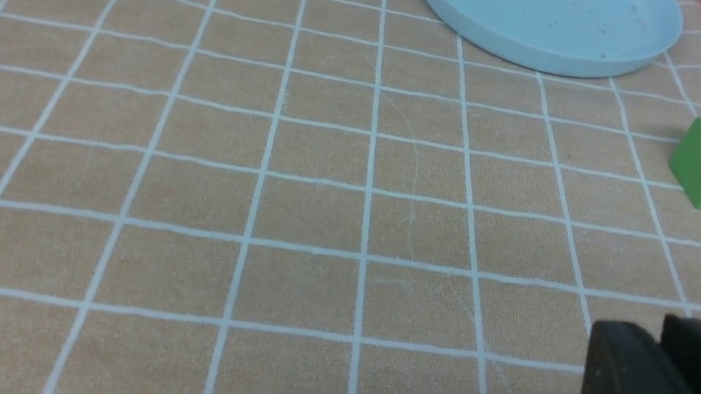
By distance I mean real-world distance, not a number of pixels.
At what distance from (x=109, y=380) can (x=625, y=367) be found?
0.575 feet

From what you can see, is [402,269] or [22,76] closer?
[402,269]

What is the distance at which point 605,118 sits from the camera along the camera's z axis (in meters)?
0.37

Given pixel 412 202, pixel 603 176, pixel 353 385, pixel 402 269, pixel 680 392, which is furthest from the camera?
pixel 603 176

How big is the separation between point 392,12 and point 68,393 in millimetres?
286

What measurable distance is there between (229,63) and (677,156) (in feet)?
0.79

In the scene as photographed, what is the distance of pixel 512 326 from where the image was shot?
26.0 centimetres

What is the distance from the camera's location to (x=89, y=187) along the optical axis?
0.27 m

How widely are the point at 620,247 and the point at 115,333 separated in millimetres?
218

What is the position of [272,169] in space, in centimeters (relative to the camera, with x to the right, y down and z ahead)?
(-3.5, -1.2, 29.8)

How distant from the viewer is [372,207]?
292 mm

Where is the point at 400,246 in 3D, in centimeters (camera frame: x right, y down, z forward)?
(2.1, 2.1, 28.0)

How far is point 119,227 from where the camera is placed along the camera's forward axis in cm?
26.2

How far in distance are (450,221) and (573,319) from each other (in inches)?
2.64

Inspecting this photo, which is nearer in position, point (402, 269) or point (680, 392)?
point (680, 392)

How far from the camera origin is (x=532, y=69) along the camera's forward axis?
0.39 metres

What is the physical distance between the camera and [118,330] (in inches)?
9.12

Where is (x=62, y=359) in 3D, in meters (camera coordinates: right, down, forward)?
(-0.093, 0.052, 0.222)

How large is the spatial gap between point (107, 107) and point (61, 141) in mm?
28

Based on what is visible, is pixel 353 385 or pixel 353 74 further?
pixel 353 74

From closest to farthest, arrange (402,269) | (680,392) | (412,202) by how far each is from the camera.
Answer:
(680,392) < (402,269) < (412,202)

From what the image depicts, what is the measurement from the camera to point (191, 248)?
0.856ft

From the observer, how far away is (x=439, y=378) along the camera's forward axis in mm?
238
